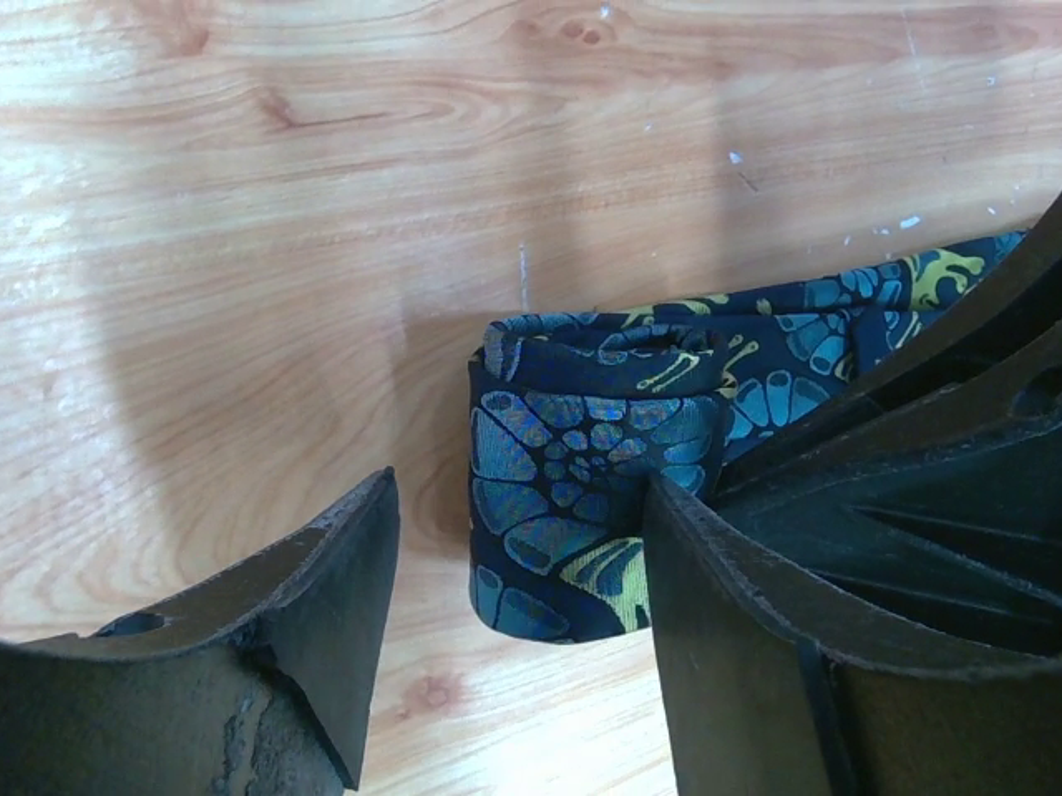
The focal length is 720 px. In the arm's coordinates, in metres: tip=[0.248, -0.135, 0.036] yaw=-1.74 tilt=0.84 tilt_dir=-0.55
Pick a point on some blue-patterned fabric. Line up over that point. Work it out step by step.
Blue-patterned fabric: pixel (619, 397)
Going straight down, the gripper lands at: (520, 488)
Offset right in the image ≈ 0.015 m
Offset up in the image ≈ 0.021 m
Image right, in the arm's axes = (cos(yaw), sin(yaw)) = (cos(-1.74), sin(-1.74)) = (-0.168, -0.986)
Image up, in the arm's axes = (-sin(yaw), cos(yaw)) = (0.986, -0.168)
Move = offset right × image right + offset up × image up = 0.015 × (-0.168, -0.986) + 0.021 × (0.986, -0.168) = (0.018, -0.018) m
New position = tip + move = (0.248, -0.135) + (0.018, -0.018) = (0.266, -0.153) m
Length of the move = √(0.018² + (-0.018)²) = 0.025 m
Lined up to begin with (within 0.02 m)? 0.025 ≥ 0.02, so no
